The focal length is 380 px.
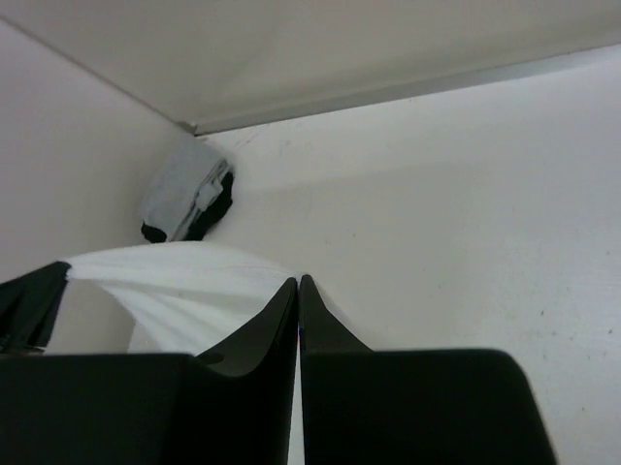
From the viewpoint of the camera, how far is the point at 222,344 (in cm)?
8.6

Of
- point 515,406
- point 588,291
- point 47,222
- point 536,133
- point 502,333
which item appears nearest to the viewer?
point 515,406

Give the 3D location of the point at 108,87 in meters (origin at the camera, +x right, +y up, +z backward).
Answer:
(-0.412, 0.300, -0.762)

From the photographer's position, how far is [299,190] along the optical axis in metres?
0.594

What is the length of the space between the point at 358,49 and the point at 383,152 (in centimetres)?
13.7

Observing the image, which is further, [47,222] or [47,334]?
[47,222]

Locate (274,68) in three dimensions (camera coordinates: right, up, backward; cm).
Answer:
(-5.8, 25.6, -57.9)

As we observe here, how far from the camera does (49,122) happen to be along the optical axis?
681 mm

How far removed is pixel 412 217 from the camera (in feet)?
1.545

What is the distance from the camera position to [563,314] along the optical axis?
1.164 feet

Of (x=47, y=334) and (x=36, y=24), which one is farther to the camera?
(x=36, y=24)

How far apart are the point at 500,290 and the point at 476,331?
4.9cm

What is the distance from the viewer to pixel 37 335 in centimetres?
34.6

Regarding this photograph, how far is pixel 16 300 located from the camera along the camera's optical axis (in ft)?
1.088

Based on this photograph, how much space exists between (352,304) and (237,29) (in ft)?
1.303

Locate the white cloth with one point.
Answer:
[184, 291]

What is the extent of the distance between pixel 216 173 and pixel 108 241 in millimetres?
299

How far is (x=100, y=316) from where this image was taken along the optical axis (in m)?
0.772
